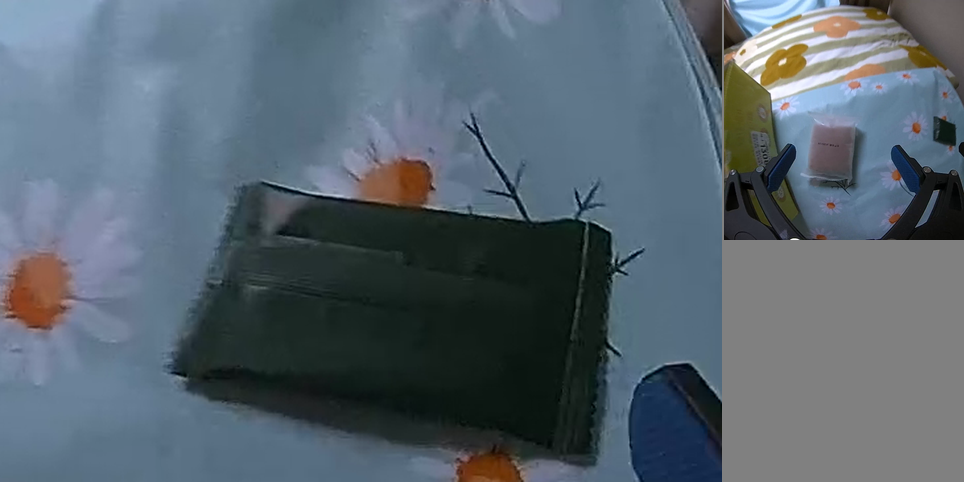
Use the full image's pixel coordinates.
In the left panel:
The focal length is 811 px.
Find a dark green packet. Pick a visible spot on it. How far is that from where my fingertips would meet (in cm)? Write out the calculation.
Where the fingertips would meet: at (291, 368), depth ≈ 12.9 cm
Dark green packet: at (399, 334), depth ≈ 17.6 cm
Ahead = object depth − fingertip depth = 17.6 − 12.9 = 4.7 cm
Right of the fingertips ≈ 2.4 cm
Down from the fingertips ≈ 0.6 cm
Distance = √(ahead² + right² + down²) = √(4.7² + 2.4² + 0.6²) = 5.3 cm
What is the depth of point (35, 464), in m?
0.189
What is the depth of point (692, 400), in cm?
9.1
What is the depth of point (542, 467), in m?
0.161
